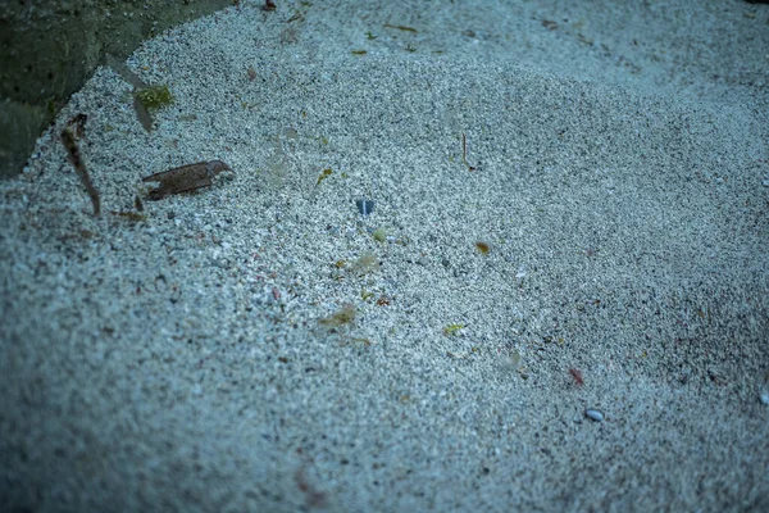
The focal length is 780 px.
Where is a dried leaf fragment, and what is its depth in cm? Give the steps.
Position in the image: (185, 178)
Edge pixels: (150, 191), (228, 166)
Apparent size = √((228 - 150)² + (191 - 166)²) = 82 px
Real size ≈ 4.7 cm
Distance from the camera = focal length × real size / apparent size = 780 × 4.7 / 82 = 44.7 cm
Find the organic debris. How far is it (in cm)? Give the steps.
Position in the image: (76, 157)
Edge pixels: (69, 119), (95, 214)
Apparent size = √((95 - 69)² + (214 - 119)²) = 98 px
Real size ≈ 5.5 cm
Distance from the camera = focal length × real size / apparent size = 780 × 5.5 / 98 = 43.8 cm
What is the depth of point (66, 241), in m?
0.387
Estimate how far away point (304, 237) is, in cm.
44.7
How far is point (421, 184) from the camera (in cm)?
49.1
